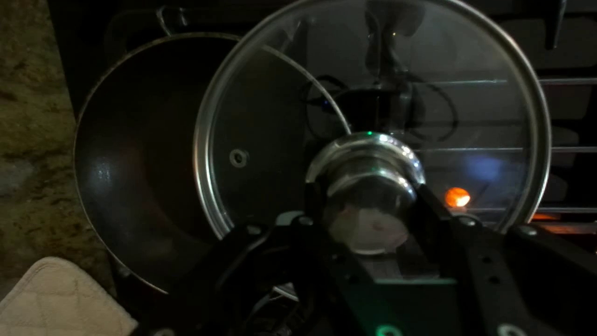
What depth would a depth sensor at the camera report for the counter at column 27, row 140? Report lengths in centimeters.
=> 34.6
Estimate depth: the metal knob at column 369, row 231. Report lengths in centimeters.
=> 15.3
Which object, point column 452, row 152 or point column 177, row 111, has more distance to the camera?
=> point column 177, row 111
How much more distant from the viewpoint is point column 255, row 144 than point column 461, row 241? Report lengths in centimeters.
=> 9.4
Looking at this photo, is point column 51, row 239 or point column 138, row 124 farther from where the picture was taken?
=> point column 51, row 239
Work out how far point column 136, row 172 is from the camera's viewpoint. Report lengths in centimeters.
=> 26.8
